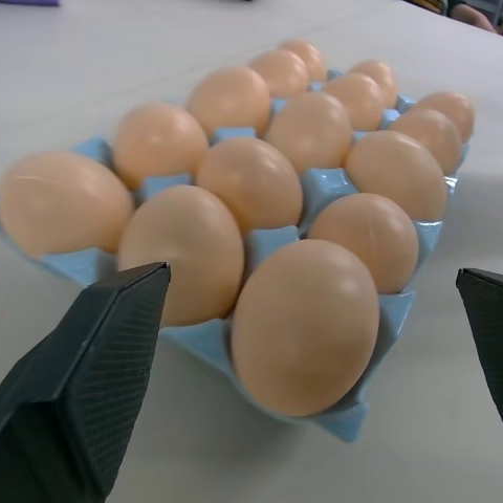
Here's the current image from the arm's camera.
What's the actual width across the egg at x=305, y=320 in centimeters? 4 centimeters.
